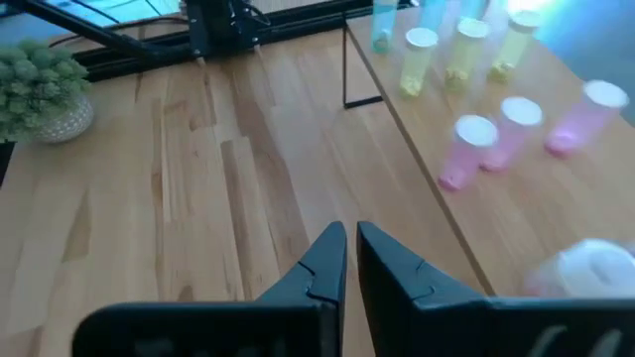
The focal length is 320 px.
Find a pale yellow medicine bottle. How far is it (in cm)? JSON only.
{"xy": [472, 30], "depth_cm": 27.8}
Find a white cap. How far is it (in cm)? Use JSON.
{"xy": [474, 129], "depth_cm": 21.7}
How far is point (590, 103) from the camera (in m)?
0.23
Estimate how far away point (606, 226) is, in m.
0.24
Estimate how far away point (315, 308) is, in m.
0.04
